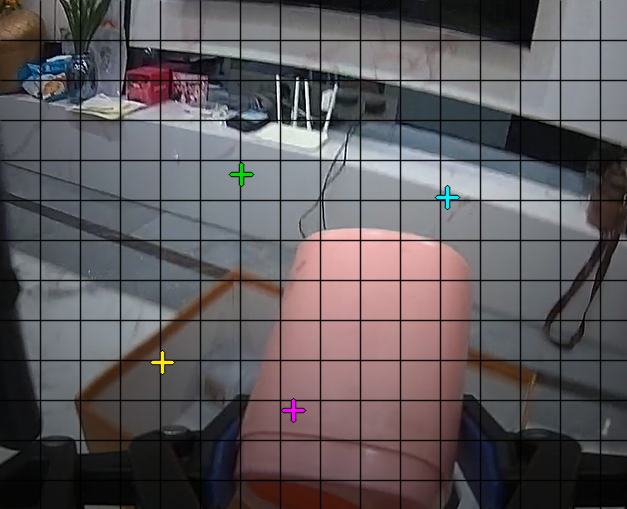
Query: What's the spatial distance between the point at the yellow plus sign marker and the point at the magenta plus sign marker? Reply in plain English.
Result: The Euclidean distance from the point at the yellow plus sign marker to the point at the magenta plus sign marker measures 360 mm.
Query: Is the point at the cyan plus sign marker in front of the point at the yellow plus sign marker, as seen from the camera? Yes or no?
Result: No
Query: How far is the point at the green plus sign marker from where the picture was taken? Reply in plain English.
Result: Measured from the camera, the point at the green plus sign marker is 1582 mm away.
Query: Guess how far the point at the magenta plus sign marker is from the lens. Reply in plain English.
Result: In this image, the depth of the point at the magenta plus sign marker is roughly 108 mm.
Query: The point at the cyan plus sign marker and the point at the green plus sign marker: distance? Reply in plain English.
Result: The point at the cyan plus sign marker and the point at the green plus sign marker sit about 603 mm from each other.
